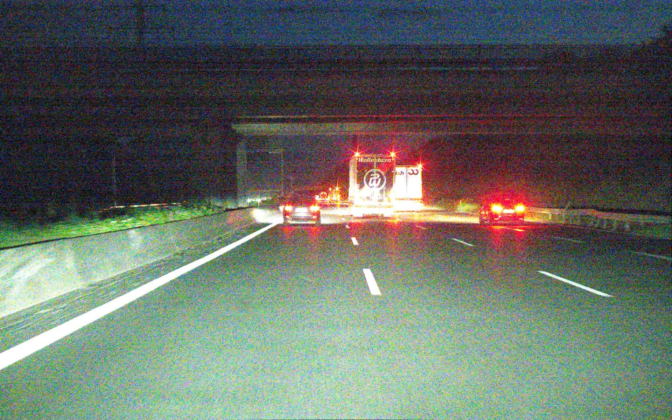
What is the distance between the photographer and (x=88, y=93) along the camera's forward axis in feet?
157

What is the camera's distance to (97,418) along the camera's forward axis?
830cm

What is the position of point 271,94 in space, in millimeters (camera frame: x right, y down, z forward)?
(-2479, -4417, 47822)

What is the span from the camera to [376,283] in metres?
20.5

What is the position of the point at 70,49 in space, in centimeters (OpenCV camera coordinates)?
(-1055, -623, 4804)

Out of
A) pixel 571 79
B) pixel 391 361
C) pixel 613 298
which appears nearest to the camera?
pixel 391 361

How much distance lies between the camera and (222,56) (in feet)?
158

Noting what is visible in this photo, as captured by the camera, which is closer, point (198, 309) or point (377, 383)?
point (377, 383)

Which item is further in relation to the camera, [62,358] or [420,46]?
[420,46]

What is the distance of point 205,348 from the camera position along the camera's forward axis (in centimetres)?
1210

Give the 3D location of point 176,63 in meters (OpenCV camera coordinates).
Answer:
(-6.32, -5.68, 48.16)

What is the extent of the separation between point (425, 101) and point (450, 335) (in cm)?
3806

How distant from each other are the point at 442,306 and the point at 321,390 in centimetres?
725

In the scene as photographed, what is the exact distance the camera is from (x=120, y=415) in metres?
8.39

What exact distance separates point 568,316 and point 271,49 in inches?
1339

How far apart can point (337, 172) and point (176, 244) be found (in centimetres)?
4321

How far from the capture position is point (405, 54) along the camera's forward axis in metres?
48.1

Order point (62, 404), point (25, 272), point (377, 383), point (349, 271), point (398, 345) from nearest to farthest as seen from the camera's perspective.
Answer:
point (62, 404) < point (377, 383) < point (398, 345) < point (25, 272) < point (349, 271)

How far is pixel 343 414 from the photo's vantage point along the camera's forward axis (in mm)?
8462

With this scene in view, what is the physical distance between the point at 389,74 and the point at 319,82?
2.83 metres

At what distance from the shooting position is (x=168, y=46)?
1890 inches

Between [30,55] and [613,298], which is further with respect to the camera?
[30,55]

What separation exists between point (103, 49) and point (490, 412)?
41426mm
